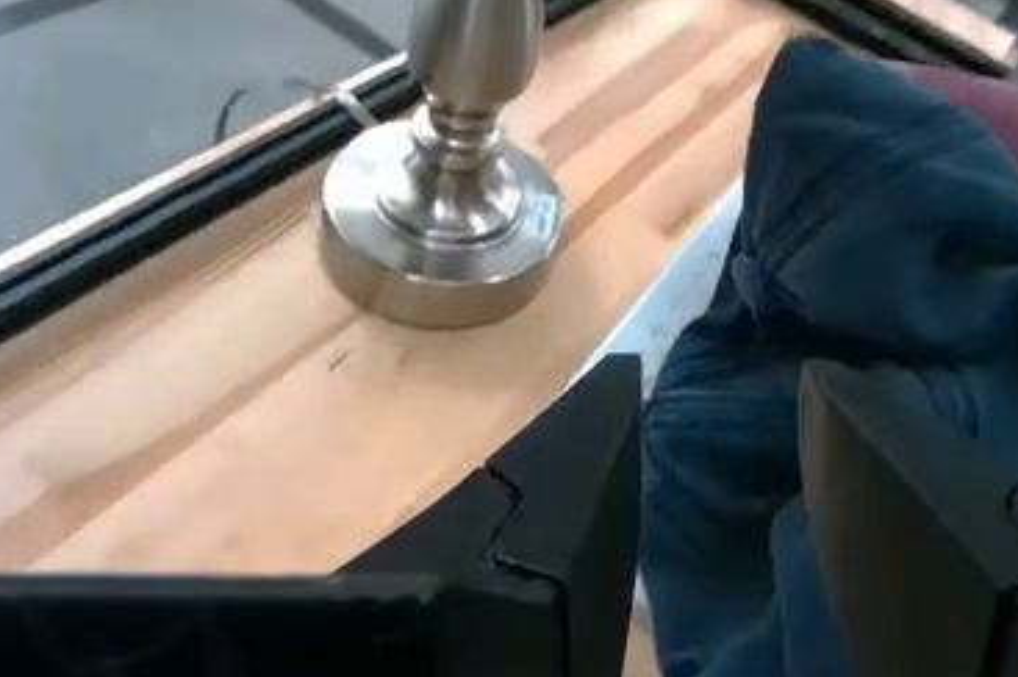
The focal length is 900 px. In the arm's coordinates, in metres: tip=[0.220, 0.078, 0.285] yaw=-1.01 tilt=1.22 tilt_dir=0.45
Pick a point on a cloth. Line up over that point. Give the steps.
Cloth: pixel (905, 262)
Spot straight below the gripper: below the picture
Error right in the picture ≈ 0.069 m
Error up in the picture ≈ 0.096 m
Picture right, in the arm's axes = (cos(yaw), sin(yaw)) = (cos(-1.01), sin(-1.01)) = (0.532, -0.847)
Picture up, in the arm's axes = (-sin(yaw), cos(yaw)) = (0.847, 0.532)
Move = error right * picture right + error up * picture up = 0.069 * (0.532, -0.847) + 0.096 * (0.847, 0.532) = (0.118, -0.007) m
Goal = tip + move = (0.220, 0.078) + (0.118, -0.007) = (0.338, 0.071) m
Distance to move = sqrt(0.118^2 + (-0.007)^2) = 0.118 m
Lined up to begin with (within 0.02 m)? 0.118 >= 0.02, so no
